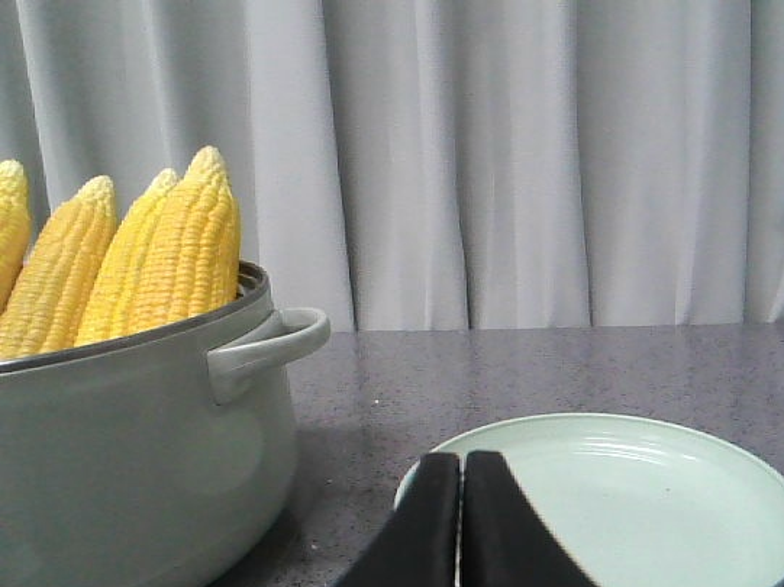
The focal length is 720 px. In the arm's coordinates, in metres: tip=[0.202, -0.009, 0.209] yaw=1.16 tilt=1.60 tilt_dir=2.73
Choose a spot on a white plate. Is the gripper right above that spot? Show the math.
White plate: at (684, 528)
Where the gripper would land: below the picture
Error right in the picture ≈ 0.105 m
Error up in the picture ≈ 0.204 m
Picture right, in the arm's axes = (cos(yaw), sin(yaw)) = (cos(1.16), sin(1.16)) = (0.399, 0.917)
Picture up, in the arm's axes = (-sin(yaw), cos(yaw)) = (-0.917, 0.399)
Move = error right × picture right + error up × picture up = 0.105 × (0.399, 0.917) + 0.204 × (-0.917, 0.399) = (-0.145, 0.178) m
New position = tip + move = (0.202, -0.009) + (-0.145, 0.178) = (0.057, 0.169) m
Length of the move = √((-0.145)² + 0.178²) = 0.230 m
Lined up (within 0.02 m)? 0.230 ≥ 0.02, so no
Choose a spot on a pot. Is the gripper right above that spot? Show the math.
Pot: at (149, 442)
Where the gripper would land: below the picture
Error right in the picture ≈ -0.126 m
Error up in the picture ≈ 0.154 m
Picture right, in the arm's axes = (cos(yaw), sin(yaw)) = (cos(1.16), sin(1.16)) = (0.399, 0.917)
Picture up, in the arm's axes = (-sin(yaw), cos(yaw)) = (-0.917, 0.399)
Move = error right × picture right + error up × picture up = -0.126 × (0.399, 0.917) + 0.154 × (-0.917, 0.399) = (-0.191, -0.054) m
New position = tip + move = (0.202, -0.009) + (-0.191, -0.054) = (0.011, -0.063) m
Length of the move = √((-0.191)² + (-0.054)²) = 0.198 m
Lined up (within 0.02 m)? 0.198 ≥ 0.02, so no
